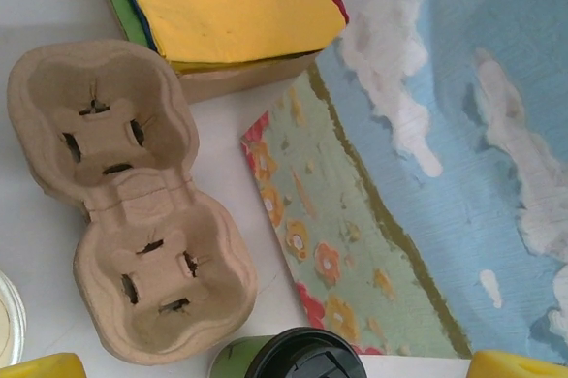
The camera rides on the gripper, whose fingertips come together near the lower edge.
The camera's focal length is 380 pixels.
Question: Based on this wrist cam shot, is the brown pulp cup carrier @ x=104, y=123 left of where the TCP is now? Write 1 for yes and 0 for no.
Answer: 1

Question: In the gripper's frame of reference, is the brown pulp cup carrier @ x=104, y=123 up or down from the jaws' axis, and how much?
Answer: up 22 mm

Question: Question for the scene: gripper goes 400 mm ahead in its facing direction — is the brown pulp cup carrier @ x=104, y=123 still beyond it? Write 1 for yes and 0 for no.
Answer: 0

